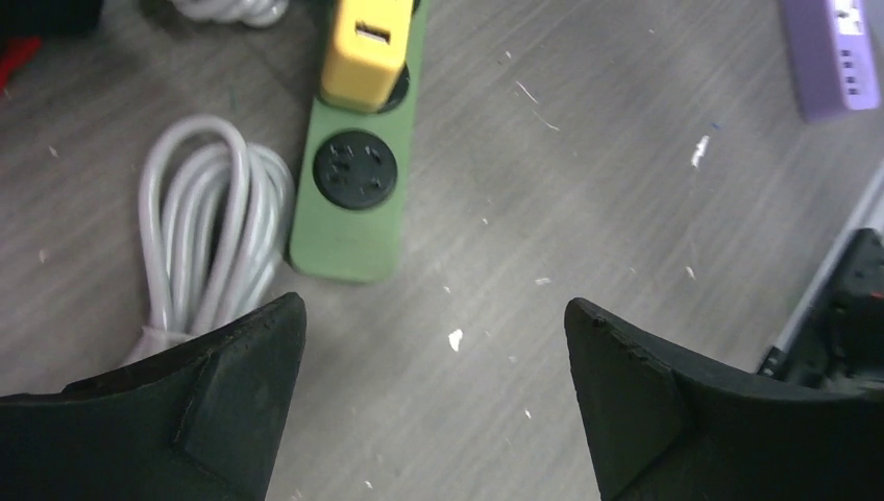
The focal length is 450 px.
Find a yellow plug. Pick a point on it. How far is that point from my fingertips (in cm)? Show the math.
Where the fingertips would meet: at (434, 307), depth ≈ 14.9 cm
Yellow plug: at (372, 21), depth ≈ 15.5 cm
Forward = object depth - fingertip depth = 15.5 - 14.9 = 0.6 cm
Right of the fingertips ≈ -2.1 cm
Down from the fingertips ≈ -9.8 cm
Total distance = sqrt(forward^2 + right^2 + down^2) = sqrt(0.6^2 + (-2.1)^2 + (-9.8)^2) = 10.0 cm
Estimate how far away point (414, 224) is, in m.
0.237
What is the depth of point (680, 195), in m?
0.315
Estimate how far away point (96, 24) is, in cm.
18.8
